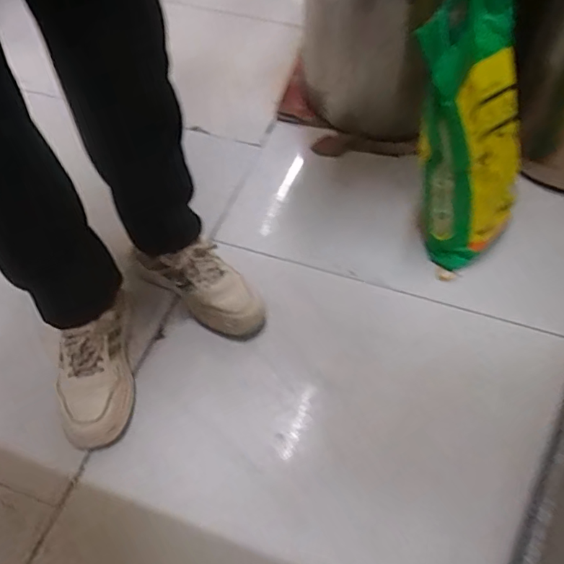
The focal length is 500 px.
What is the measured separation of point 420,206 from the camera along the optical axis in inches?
37.09

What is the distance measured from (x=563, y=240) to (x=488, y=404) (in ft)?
1.289

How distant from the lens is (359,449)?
764 millimetres

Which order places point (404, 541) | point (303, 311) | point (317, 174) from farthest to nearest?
1. point (317, 174)
2. point (303, 311)
3. point (404, 541)

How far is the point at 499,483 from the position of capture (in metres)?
0.713

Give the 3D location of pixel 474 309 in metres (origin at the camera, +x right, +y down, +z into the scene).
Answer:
(0.348, 0.049, 0.892)

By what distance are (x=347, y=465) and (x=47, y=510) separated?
43.1 centimetres

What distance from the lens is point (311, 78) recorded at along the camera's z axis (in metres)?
1.047

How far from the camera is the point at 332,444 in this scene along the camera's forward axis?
766mm

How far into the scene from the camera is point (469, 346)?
33.65 inches

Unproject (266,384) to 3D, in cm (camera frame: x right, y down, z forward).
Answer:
(-2.5, 16.4, 79.8)

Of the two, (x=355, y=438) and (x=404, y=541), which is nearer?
(x=404, y=541)

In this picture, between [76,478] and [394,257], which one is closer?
[76,478]

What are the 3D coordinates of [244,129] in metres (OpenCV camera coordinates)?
(-0.085, -0.344, 1.122)

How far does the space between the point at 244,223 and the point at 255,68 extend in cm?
42.0

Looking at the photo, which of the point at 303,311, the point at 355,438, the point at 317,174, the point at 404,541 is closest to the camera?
the point at 404,541

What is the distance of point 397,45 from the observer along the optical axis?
0.900 meters

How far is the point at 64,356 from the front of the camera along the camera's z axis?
0.749 m

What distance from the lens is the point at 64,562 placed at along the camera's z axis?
67.2 centimetres

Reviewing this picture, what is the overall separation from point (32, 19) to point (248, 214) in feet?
1.700

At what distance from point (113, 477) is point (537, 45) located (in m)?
1.040

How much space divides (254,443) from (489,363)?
16.32 inches

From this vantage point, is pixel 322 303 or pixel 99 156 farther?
pixel 322 303
